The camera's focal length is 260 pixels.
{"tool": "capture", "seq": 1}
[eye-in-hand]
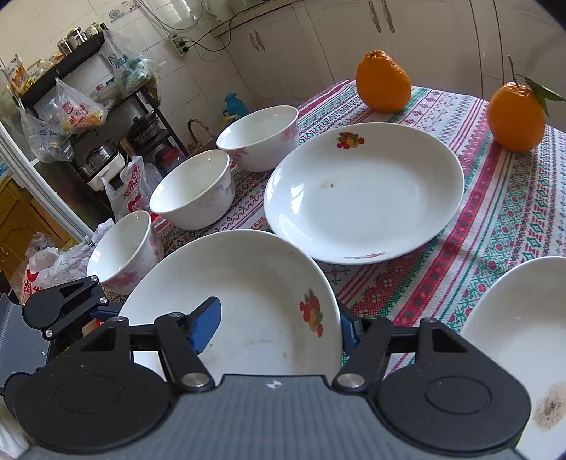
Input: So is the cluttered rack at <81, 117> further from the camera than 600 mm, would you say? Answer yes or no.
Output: yes
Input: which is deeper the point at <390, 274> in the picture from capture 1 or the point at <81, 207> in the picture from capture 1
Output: the point at <81, 207> in the picture from capture 1
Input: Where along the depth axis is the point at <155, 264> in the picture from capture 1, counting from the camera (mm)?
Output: 268 mm
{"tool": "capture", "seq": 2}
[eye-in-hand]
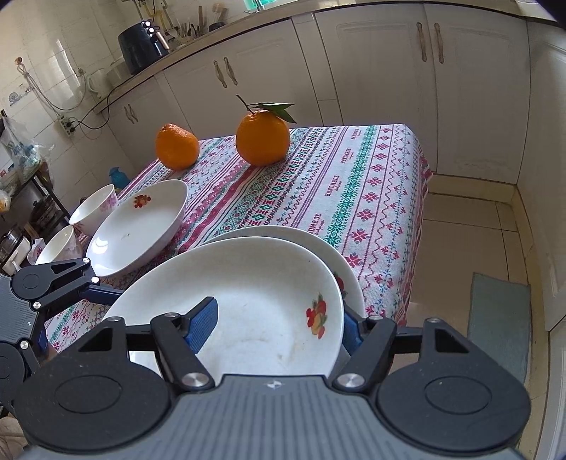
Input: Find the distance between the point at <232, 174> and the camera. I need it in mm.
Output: 392 mm
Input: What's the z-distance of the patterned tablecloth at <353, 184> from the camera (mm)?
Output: 284 mm
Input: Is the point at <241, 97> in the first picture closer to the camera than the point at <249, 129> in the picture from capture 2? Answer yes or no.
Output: no
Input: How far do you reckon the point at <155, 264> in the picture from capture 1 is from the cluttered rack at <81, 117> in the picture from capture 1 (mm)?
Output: 1150 mm
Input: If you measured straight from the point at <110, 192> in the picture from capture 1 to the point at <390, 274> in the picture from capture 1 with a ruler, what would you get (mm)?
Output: 1290 mm
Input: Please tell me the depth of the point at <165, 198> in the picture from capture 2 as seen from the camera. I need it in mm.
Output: 374 mm
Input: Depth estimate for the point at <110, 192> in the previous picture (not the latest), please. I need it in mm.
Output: 1086 mm
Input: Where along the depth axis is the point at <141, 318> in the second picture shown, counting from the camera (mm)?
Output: 171 mm
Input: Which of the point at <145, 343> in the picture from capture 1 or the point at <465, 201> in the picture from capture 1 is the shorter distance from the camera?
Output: the point at <145, 343> in the picture from capture 1
